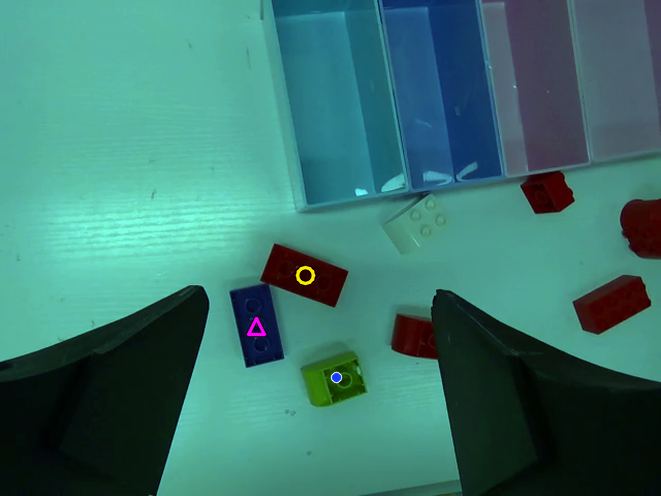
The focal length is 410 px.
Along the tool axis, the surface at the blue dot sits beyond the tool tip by 48 millimeters.
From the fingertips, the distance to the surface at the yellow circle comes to 173 millimeters.
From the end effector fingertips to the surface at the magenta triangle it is 190 millimeters.
